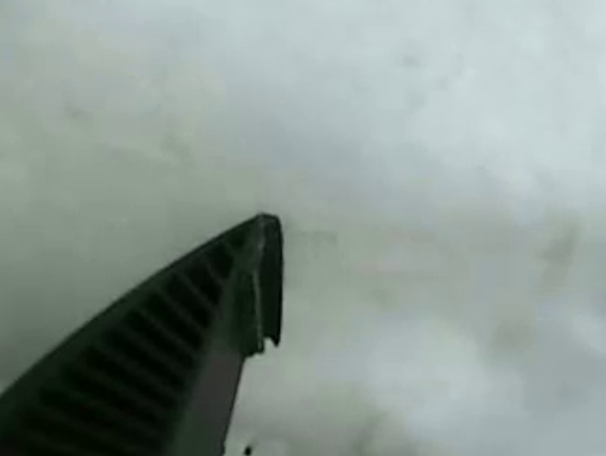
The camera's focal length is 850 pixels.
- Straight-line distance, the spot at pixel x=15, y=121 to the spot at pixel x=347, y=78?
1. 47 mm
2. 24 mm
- 1. 47 mm
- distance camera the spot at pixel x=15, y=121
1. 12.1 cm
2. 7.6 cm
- 1. 12.1 cm
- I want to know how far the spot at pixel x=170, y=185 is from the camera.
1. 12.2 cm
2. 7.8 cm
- 1. 12.2 cm
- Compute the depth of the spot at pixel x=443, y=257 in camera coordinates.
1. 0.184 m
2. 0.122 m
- 2. 0.122 m
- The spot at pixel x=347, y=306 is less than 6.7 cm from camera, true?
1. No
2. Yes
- 1. No
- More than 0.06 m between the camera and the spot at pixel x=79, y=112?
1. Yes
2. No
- 1. Yes
